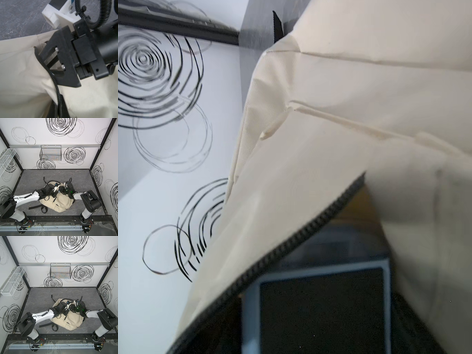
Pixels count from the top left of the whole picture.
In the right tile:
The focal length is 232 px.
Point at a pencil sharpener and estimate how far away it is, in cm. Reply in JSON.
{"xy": [251, 310], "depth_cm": 6.6}
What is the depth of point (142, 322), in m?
0.601
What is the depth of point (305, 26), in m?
0.190
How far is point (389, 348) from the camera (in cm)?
7.0
